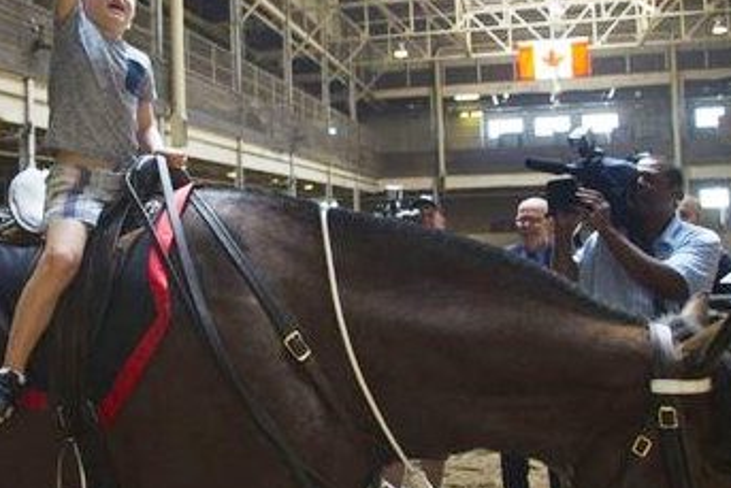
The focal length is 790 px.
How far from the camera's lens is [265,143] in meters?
4.43

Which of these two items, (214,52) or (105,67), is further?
(214,52)

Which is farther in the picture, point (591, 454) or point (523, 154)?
point (523, 154)

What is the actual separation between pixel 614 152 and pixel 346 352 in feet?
5.80

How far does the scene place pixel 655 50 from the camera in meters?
3.11

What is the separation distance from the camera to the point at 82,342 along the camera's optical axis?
5.13 ft

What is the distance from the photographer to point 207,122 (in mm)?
4604

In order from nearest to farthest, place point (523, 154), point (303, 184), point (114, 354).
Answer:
point (114, 354) < point (523, 154) < point (303, 184)

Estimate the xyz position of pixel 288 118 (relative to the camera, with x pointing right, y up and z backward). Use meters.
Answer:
(-0.43, 0.69, -4.33)

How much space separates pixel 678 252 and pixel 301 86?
211cm

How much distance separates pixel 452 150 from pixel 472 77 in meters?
0.31

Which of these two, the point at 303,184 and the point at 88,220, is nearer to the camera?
the point at 88,220

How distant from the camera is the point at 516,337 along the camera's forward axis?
1636 millimetres

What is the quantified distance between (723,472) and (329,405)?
742mm

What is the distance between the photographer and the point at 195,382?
1.53m

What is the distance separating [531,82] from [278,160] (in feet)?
5.55

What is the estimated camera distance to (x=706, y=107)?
10.3 feet

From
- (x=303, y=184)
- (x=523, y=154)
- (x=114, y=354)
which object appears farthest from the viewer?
(x=303, y=184)

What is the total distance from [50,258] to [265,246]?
452 millimetres

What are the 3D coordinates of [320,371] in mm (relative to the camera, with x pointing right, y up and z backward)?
(-93, -250, -1579)

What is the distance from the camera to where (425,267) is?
1.69 meters

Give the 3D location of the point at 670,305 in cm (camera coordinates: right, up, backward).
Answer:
(90, -18, -259)

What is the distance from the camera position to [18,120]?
4.00 meters
